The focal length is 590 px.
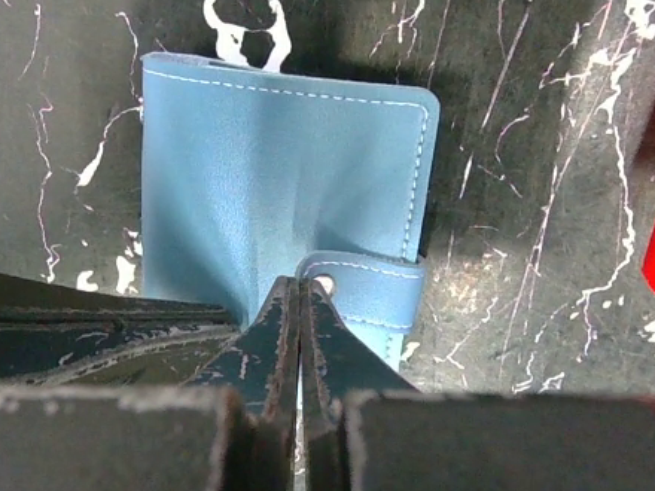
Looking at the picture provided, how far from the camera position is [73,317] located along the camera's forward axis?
13.3 centimetres

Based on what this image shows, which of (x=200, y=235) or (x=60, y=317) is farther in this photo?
(x=200, y=235)

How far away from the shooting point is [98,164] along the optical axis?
7.26 inches

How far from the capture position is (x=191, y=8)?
156 mm

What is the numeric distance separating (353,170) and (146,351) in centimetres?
6.8

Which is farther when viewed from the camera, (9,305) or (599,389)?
(599,389)

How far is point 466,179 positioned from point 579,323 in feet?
0.172

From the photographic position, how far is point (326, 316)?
0.116 metres

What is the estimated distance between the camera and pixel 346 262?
157 mm

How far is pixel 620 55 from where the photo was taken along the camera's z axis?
136mm

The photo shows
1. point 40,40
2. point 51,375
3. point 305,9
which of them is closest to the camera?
point 51,375

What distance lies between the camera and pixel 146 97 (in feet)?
0.501

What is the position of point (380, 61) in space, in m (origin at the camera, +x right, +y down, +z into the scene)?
(0.014, -0.048, 0.150)

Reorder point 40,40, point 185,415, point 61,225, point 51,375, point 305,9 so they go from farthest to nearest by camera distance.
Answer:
1. point 61,225
2. point 40,40
3. point 305,9
4. point 51,375
5. point 185,415

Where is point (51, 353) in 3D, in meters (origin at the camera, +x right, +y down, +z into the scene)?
(-0.057, 0.022, 0.119)

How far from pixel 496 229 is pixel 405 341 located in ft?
0.151

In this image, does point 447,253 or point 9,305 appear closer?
point 9,305

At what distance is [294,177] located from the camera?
0.499 ft

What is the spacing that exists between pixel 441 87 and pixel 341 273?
5.5 cm

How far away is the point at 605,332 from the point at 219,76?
0.413 ft

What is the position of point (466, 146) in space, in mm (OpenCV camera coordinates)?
(36, -26, 153)

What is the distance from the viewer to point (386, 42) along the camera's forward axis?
147 mm

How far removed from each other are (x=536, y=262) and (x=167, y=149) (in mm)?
106
